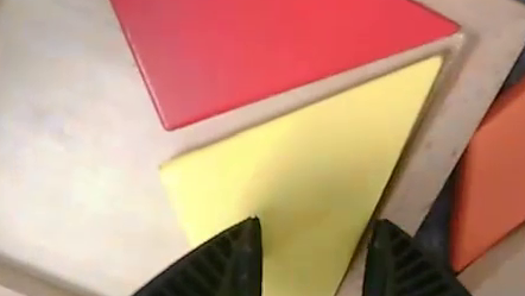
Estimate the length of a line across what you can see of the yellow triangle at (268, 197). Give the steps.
Actual size ≈ 4.6 cm
Edge pixels: (179, 156), (359, 240)
Apparent size = sqrt((359 - 179)^2 + (240 - 156)^2) = 199 px
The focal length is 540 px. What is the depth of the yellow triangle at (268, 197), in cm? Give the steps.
Depth = focal length * actual size / apparent size = 540 * 4.6 / 199 = 12.5 cm
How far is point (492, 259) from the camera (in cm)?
12.9
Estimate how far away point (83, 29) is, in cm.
12.1
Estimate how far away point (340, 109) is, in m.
0.120
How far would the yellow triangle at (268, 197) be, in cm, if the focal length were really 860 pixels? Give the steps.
Depth = focal length * actual size / apparent size = 860 * 4.6 / 199 = 19.9 cm
